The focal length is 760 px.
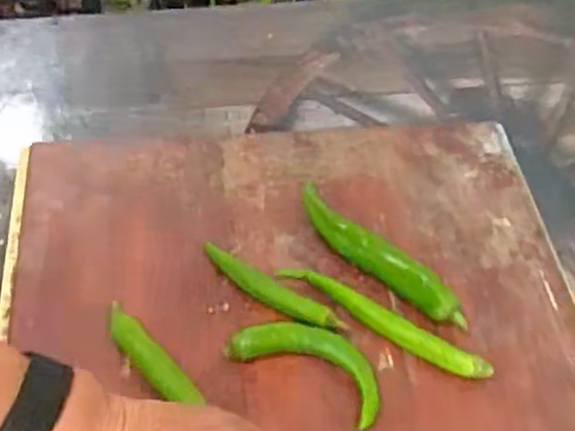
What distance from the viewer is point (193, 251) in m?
0.564

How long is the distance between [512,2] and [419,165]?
280 millimetres

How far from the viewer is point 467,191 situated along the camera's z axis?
622 millimetres

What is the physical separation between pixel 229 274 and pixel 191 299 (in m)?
0.032

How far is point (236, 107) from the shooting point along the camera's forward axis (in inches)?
26.48

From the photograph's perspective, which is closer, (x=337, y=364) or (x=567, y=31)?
(x=337, y=364)

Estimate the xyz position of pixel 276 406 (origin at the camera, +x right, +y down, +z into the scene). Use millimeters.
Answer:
(-7, 124, 492)

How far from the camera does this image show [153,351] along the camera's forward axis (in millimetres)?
486

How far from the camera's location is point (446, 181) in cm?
62.8

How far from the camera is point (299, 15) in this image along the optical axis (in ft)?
2.508

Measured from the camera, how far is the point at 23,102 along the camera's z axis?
66.2 cm

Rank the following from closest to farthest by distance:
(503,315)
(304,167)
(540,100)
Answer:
(503,315) < (304,167) < (540,100)

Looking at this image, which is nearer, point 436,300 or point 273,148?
point 436,300

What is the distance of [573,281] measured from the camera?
0.586 metres

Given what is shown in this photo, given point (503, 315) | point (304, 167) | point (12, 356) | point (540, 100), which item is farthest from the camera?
point (540, 100)

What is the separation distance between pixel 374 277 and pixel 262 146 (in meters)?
0.157

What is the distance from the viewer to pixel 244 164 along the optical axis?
2.015 ft

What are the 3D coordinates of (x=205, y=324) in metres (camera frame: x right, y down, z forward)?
(-0.056, 0.075, 0.522)

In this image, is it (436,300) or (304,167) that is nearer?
(436,300)

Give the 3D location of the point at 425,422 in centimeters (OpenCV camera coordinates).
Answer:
(8.8, 13.3, 48.9)

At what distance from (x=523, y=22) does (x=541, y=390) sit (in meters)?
0.427

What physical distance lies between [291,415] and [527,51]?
0.459 m

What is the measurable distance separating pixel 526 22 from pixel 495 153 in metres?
0.206
